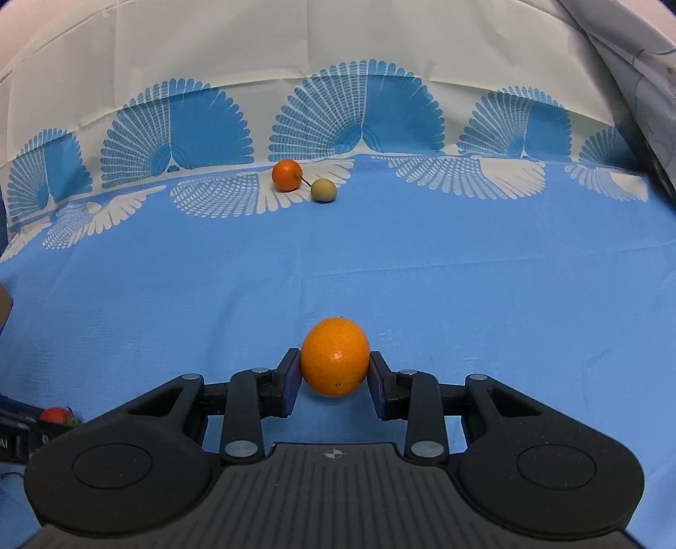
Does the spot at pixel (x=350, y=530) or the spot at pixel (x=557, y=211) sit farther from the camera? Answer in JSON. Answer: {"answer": "spot at pixel (x=557, y=211)"}
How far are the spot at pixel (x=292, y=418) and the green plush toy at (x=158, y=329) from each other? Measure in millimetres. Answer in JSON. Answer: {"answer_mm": null}
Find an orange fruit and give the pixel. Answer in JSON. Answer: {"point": [286, 175]}
